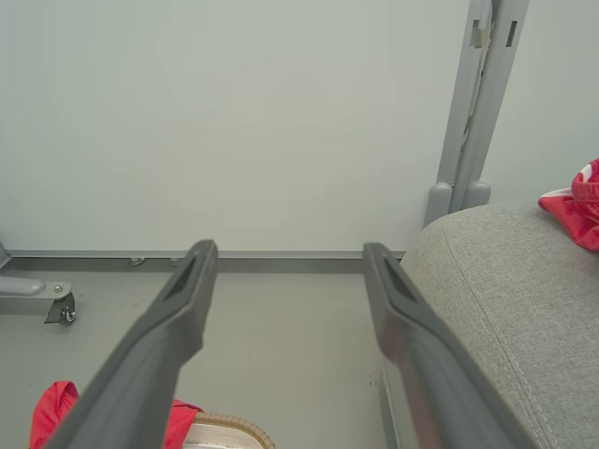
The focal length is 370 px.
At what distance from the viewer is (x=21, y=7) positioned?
560 mm

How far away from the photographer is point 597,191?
312 millimetres

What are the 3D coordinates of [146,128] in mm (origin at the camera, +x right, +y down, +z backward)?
(-280, -175, -659)

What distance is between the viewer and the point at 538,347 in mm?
256

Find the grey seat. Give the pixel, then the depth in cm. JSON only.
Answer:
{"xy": [544, 342], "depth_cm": 25.7}

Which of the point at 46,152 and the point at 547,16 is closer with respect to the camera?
the point at 547,16

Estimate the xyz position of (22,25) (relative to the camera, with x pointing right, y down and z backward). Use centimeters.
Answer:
(-45.2, -32.8, -57.4)

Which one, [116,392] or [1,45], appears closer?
[116,392]

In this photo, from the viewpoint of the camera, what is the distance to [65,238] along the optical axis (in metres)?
0.794

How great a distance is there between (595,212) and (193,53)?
573mm

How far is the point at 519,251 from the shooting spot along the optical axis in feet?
1.105

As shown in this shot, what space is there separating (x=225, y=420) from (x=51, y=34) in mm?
654

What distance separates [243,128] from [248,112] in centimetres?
3.1

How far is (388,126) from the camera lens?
2.119 feet

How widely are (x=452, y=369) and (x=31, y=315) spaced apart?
94.9cm

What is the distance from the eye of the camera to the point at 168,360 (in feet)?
0.246

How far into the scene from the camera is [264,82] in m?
0.616
